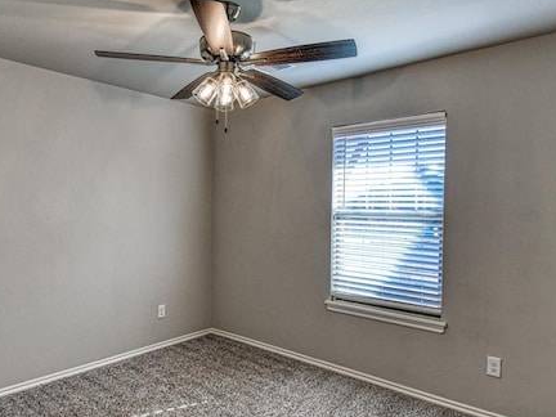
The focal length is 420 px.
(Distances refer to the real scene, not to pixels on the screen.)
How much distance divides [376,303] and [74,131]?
105 inches

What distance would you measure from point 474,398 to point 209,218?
2.66m

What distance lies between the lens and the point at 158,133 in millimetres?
3748

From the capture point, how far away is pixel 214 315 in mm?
4300

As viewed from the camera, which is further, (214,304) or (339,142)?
(214,304)

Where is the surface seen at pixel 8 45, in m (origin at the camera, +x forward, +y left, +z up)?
(2.47, 1.70, 1.03)

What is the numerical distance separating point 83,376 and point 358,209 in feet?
8.16

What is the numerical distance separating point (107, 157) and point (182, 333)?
1.84 meters

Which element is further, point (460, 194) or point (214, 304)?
point (214, 304)

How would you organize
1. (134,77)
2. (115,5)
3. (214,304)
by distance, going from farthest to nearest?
1. (214,304)
2. (134,77)
3. (115,5)

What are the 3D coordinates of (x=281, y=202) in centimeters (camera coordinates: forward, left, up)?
(377, -2, 5)

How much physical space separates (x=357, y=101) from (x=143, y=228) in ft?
6.87

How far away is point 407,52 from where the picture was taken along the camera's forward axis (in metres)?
2.85

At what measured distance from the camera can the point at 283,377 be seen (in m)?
3.26

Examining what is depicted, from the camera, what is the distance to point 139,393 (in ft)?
9.39

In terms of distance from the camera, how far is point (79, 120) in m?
3.13

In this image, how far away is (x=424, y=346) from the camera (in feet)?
10.00

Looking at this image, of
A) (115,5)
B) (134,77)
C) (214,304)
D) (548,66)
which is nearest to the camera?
(115,5)

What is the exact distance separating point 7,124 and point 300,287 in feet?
8.52

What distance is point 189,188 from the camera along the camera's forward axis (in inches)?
160

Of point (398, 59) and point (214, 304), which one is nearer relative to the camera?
point (398, 59)

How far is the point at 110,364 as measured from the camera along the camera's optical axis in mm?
3326

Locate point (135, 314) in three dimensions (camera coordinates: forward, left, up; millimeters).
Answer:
(3584, 1257, -937)
